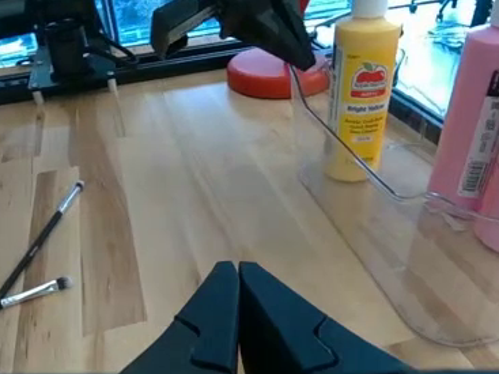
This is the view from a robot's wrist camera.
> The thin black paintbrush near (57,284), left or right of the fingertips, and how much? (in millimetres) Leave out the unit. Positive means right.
-117
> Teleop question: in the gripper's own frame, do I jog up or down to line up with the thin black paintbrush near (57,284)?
down
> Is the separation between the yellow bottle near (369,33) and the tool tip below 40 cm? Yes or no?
Yes.
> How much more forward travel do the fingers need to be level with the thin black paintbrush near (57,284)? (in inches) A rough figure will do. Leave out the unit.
7
